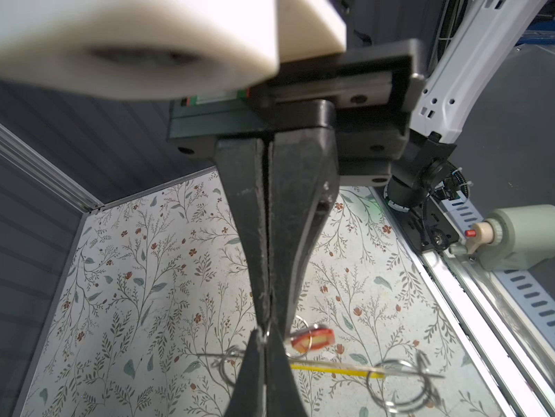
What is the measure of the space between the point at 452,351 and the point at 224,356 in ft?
1.043

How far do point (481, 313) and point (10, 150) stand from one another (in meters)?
0.940

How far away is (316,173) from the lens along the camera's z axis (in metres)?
0.083

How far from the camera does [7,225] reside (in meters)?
0.464

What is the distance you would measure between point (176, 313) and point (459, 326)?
0.442m

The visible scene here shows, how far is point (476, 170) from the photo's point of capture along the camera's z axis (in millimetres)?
454

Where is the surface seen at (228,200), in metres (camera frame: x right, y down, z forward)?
(-0.021, -0.003, 0.094)

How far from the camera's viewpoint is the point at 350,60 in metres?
0.081

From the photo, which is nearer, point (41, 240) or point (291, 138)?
point (291, 138)

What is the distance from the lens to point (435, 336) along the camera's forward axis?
329mm

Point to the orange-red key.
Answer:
[312, 339]

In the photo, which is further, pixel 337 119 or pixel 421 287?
pixel 421 287

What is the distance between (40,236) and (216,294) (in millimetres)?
475

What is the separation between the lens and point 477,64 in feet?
0.891

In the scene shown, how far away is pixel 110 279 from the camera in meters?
0.490

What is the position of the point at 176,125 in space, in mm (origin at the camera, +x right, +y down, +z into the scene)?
(-44, -34, 99)

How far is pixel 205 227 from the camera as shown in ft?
1.681

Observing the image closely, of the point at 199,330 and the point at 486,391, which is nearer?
the point at 486,391
